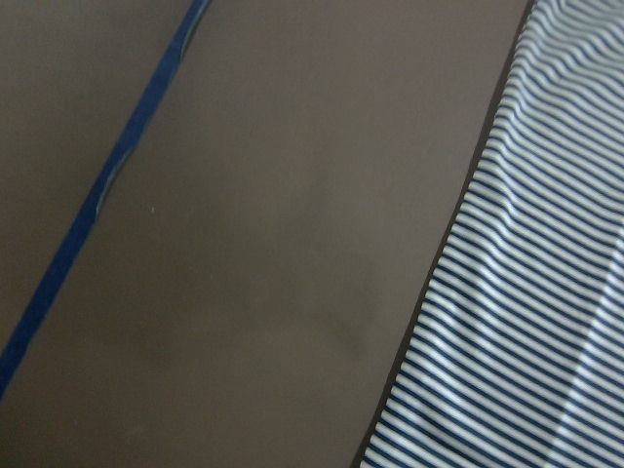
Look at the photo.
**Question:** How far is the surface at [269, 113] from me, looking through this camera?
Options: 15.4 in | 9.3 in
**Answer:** 9.3 in

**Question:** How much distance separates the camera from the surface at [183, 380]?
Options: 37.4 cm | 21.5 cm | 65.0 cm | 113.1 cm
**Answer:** 21.5 cm

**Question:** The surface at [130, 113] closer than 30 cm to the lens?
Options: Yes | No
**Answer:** Yes

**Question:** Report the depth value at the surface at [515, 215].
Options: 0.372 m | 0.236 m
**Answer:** 0.236 m

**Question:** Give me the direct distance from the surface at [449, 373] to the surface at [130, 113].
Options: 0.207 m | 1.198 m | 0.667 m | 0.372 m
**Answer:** 0.207 m

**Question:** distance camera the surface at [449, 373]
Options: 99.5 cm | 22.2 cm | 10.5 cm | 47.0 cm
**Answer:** 22.2 cm

